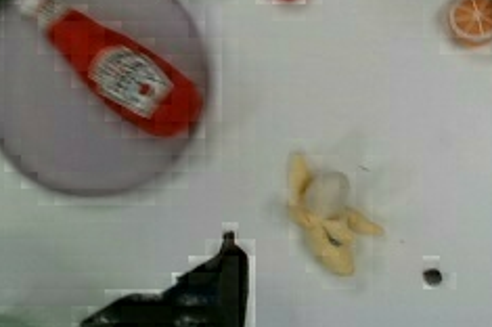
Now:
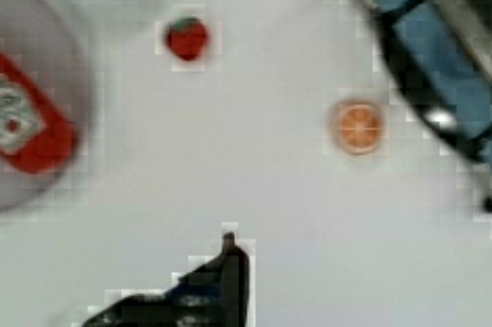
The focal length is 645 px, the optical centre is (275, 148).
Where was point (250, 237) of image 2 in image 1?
out of view
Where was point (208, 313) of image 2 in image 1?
on the gripper
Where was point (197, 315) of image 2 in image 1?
on the gripper
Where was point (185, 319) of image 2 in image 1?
on the gripper
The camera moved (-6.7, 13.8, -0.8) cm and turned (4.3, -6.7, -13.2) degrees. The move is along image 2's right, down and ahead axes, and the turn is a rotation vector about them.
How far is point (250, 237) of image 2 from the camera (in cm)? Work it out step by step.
Same point in image 1: out of view, so can't triangulate
Depth ~ 66.0 cm
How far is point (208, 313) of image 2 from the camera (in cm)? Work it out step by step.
Same point in image 1: it moves with the camera, so can't triangulate
Depth ~ 11.6 cm
